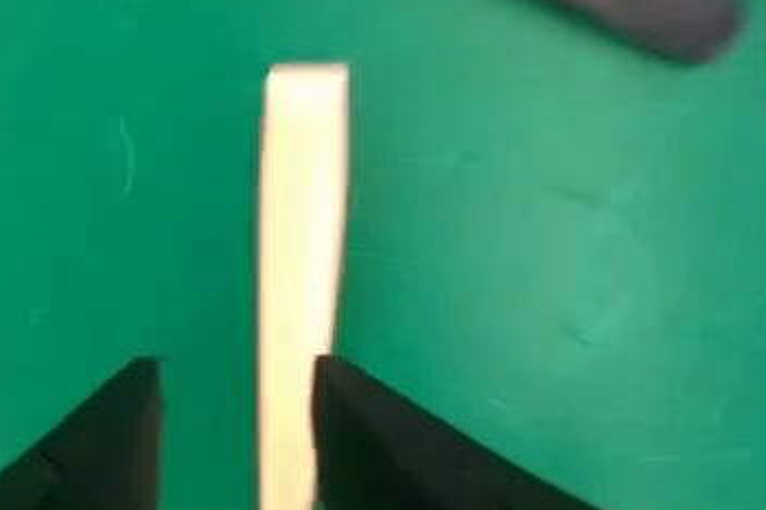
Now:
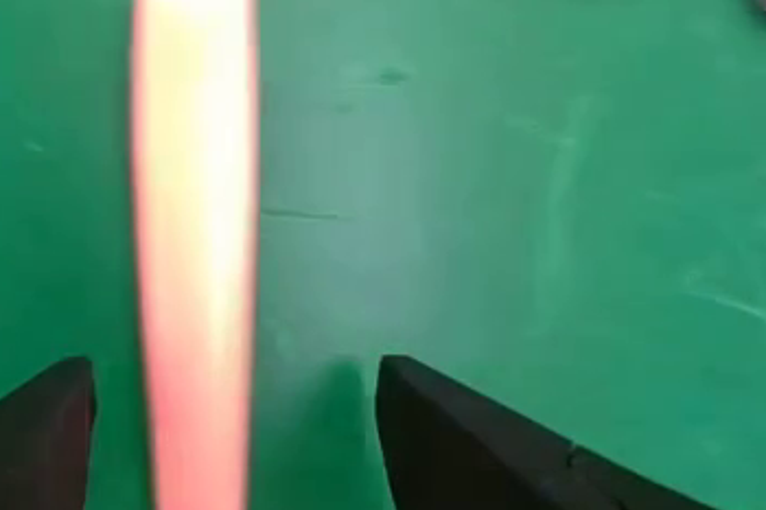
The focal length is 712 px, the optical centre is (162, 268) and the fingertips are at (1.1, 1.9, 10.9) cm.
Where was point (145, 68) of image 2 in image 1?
[267, 150]
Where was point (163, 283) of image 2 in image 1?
[270, 311]
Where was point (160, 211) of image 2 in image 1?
[271, 256]
